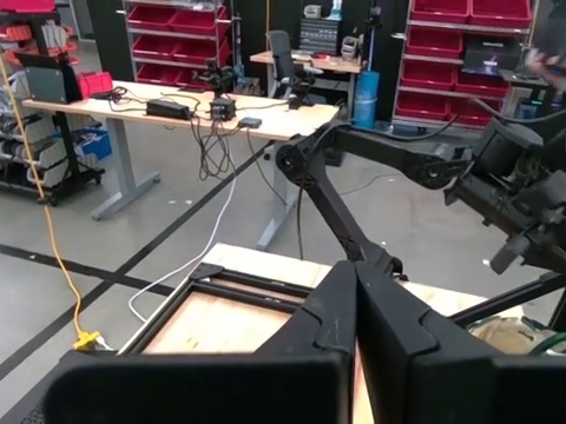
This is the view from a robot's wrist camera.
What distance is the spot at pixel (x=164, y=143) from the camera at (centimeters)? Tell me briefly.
From the lens, the spot at pixel (x=164, y=143) is about 411.3 cm away.

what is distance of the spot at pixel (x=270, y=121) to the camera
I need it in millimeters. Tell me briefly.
In this image, the depth of the spot at pixel (x=270, y=121) is roughly 2275 mm.

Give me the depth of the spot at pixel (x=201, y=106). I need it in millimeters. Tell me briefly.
Measured from the camera, the spot at pixel (x=201, y=106) is 2361 mm away.

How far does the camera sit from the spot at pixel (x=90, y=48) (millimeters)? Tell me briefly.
Along the camera's viewing axis, the spot at pixel (x=90, y=48) is 5470 mm out.

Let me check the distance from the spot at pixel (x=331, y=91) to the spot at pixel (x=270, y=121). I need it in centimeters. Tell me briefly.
Straight-line distance, the spot at pixel (x=331, y=91) to the spot at pixel (x=270, y=121): 255.8 cm.

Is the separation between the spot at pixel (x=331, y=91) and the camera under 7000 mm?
Yes

